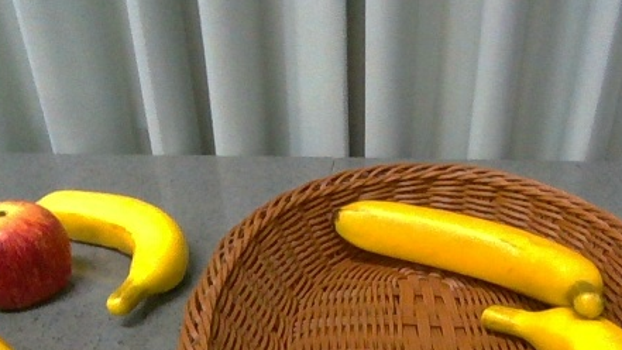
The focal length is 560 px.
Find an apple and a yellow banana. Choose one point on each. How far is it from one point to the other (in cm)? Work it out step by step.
Apple: pixel (11, 246), depth ≈ 36.3 cm
Yellow banana: pixel (504, 254), depth ≈ 35.4 cm
Difference across the image ≈ 31.7 cm
Depth difference = 36.3 − 35.4 = 0.9 cm
Straight-line distance = √(difference across the image² + depth difference²) = √(31.7² + 0.9²) = 31.7 cm
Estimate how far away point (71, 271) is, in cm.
40.8
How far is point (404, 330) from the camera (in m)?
0.34
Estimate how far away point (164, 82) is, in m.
0.61
